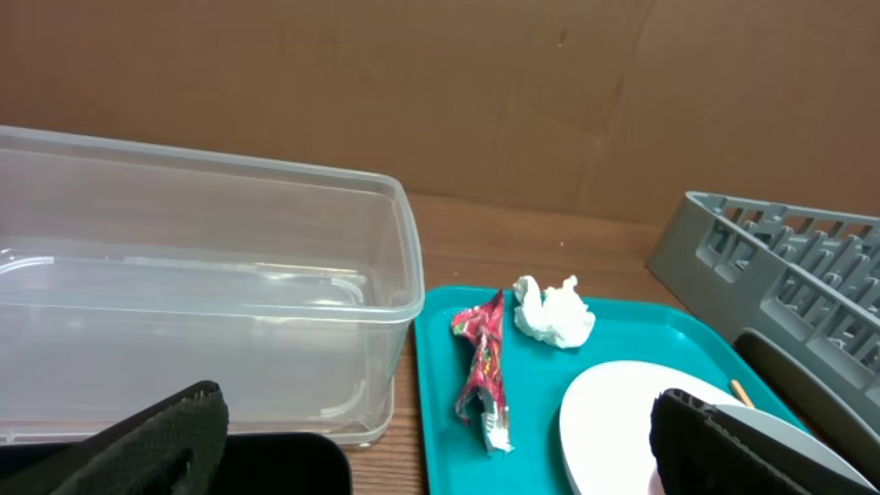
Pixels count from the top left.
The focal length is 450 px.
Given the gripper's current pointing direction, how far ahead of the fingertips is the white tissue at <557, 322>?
24.1 cm
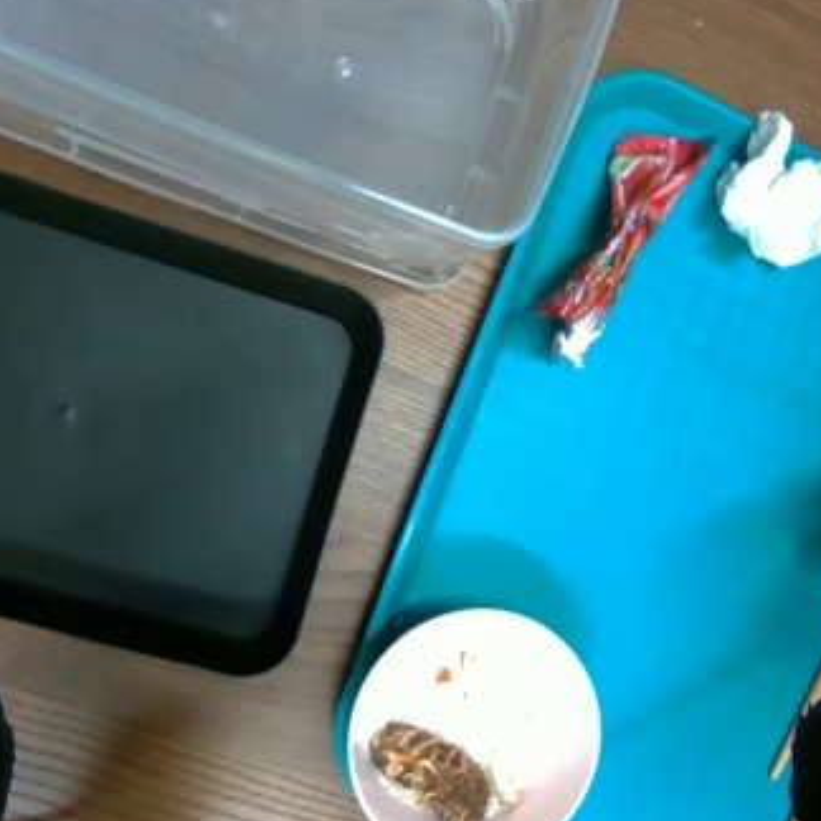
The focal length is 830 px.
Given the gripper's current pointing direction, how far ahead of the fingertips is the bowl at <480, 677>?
24.7 cm
